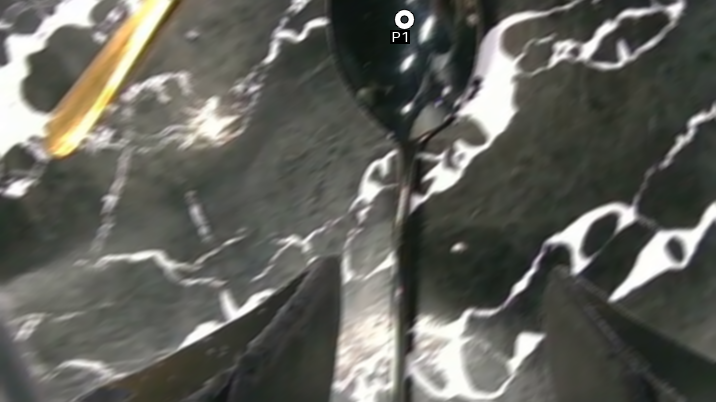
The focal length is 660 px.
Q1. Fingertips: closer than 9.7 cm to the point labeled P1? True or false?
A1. true

